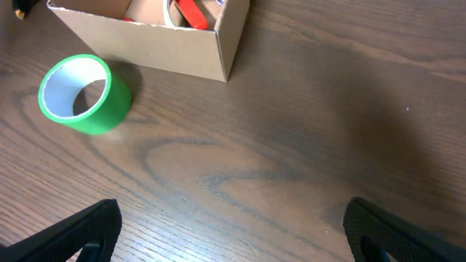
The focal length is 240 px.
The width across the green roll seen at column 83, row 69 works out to four inches.
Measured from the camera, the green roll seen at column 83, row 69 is twelve inches away.
